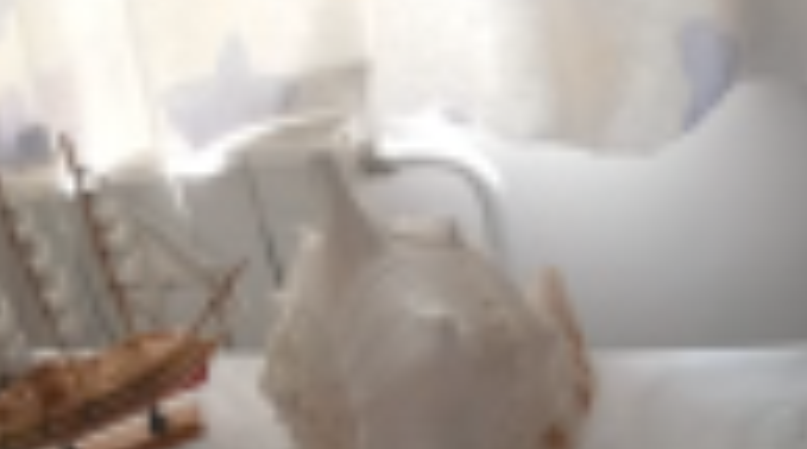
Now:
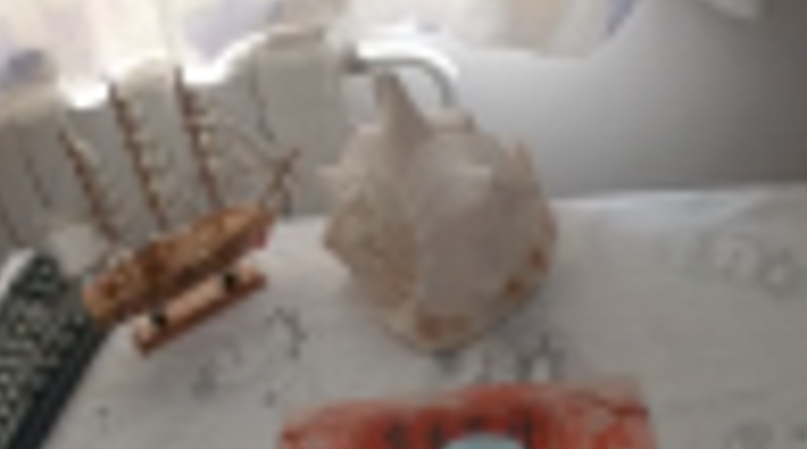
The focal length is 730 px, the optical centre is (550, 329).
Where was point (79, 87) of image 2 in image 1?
[67, 170]
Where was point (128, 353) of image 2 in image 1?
out of view
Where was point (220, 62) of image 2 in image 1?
[213, 152]
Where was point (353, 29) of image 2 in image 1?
[373, 119]
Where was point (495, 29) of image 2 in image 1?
[539, 118]
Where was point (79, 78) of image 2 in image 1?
[67, 160]
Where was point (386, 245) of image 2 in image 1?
[316, 406]
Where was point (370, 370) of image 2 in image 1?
out of view
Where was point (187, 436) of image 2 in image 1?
out of view
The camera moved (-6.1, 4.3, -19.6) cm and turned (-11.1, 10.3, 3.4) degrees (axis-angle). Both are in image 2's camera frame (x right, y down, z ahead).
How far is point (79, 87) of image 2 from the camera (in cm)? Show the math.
Same point in image 1: (67, 170)
Lens distortion: too large to triangulate
Estimated depth ≈ 67.9 cm
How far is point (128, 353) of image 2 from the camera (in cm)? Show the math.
Same point in image 1: out of view, so can't triangulate
Estimated depth ≈ 54.3 cm
